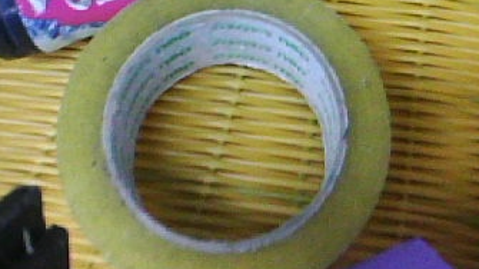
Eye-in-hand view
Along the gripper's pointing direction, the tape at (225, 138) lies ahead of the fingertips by 15 centimeters.
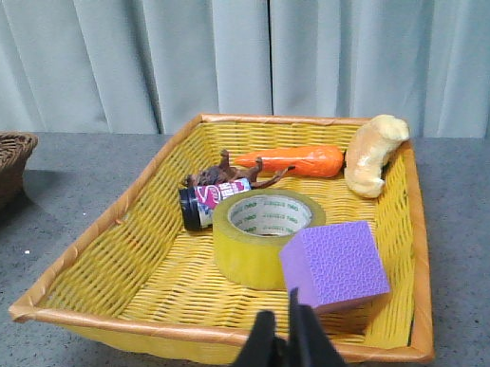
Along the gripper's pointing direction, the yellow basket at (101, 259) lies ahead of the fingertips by 28 centimeters.
